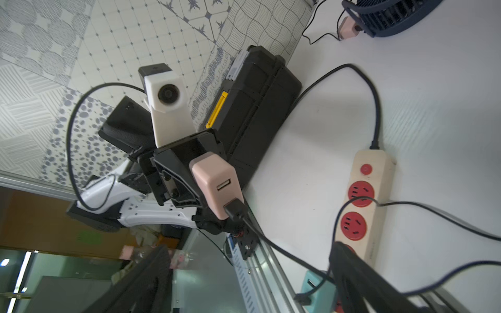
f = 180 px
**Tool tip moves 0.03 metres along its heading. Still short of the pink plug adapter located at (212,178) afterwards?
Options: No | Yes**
Yes

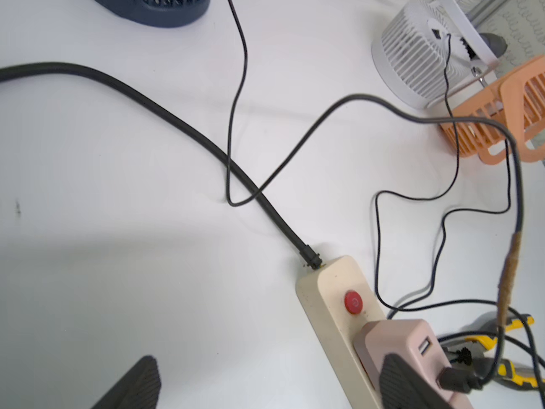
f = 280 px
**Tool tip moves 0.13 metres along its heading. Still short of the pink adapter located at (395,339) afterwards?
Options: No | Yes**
No

